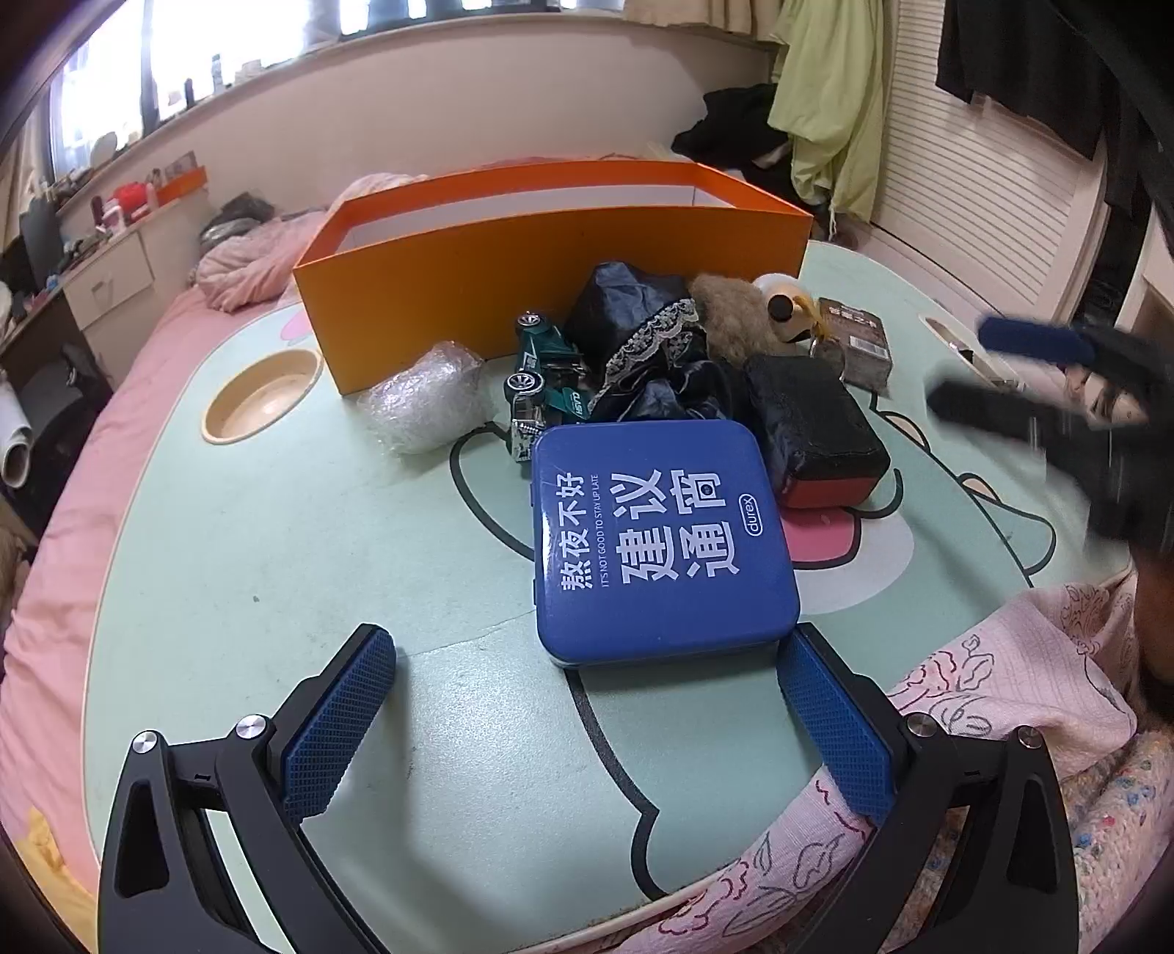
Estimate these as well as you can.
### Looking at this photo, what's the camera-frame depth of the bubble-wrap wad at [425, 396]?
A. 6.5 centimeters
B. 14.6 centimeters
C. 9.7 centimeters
B. 14.6 centimeters

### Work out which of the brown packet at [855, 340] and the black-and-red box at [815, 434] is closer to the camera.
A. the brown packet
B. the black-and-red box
B. the black-and-red box

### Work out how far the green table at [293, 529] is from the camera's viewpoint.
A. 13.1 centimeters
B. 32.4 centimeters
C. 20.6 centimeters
A. 13.1 centimeters

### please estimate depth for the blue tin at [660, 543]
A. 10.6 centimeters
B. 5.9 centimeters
A. 10.6 centimeters

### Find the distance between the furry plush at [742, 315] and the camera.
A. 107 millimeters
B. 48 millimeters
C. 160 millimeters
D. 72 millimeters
C. 160 millimeters

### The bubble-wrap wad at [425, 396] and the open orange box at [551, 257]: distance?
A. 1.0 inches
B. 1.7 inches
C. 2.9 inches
C. 2.9 inches

